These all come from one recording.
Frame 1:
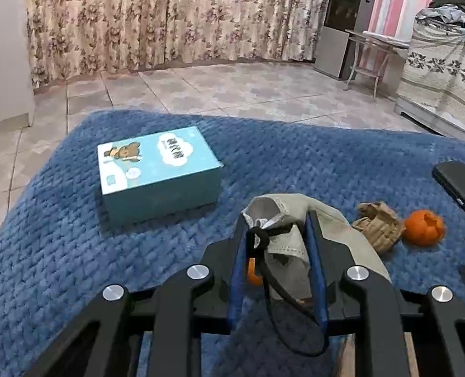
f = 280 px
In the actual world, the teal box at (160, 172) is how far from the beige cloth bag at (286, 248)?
roughly 16.1 cm
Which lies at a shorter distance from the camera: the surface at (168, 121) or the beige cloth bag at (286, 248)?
the beige cloth bag at (286, 248)
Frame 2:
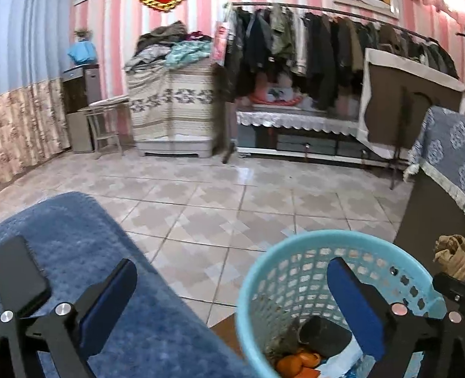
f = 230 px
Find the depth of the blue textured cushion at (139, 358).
roughly 14.9 cm
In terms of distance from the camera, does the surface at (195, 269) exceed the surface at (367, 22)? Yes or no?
no
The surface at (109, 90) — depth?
roughly 227.6 cm
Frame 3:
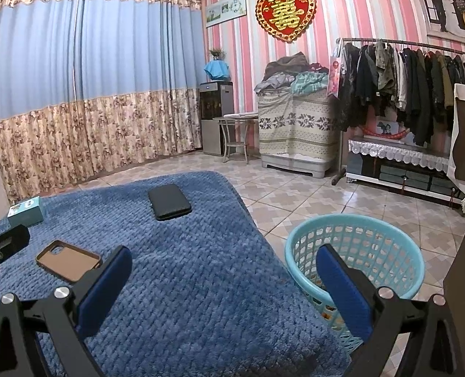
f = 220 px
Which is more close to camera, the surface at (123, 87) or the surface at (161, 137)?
the surface at (123, 87)
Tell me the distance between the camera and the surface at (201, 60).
roughly 295.8 cm
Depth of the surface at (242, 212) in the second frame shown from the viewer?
roughly 125.2 cm
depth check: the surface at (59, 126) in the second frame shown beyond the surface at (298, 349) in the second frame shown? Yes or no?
yes
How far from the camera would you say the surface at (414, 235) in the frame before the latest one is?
roughly 63.0 cm
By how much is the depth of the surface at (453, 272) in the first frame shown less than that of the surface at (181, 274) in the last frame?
9.7 cm
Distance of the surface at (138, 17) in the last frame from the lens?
roughly 206.8 cm
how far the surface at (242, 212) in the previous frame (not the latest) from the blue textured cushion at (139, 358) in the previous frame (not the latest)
roughly 111.1 cm
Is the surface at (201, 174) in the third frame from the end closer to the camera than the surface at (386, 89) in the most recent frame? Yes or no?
yes
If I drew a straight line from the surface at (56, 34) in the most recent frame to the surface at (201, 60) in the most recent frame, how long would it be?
roughly 214.8 cm
